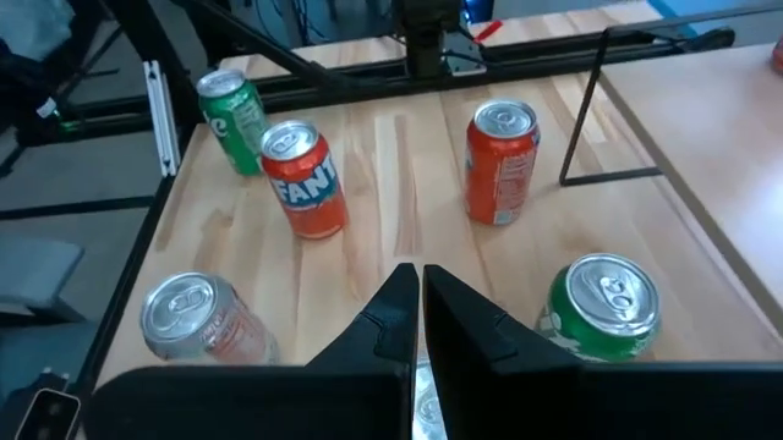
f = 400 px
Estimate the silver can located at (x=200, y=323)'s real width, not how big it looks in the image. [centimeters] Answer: 5 cm
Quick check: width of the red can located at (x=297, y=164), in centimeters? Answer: 6 cm
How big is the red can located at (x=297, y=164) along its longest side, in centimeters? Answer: 12 cm
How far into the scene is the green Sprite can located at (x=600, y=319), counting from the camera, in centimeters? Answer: 23 cm
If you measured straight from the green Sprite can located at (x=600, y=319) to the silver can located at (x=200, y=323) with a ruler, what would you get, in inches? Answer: 10 in
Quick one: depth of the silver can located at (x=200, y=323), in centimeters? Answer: 26 cm
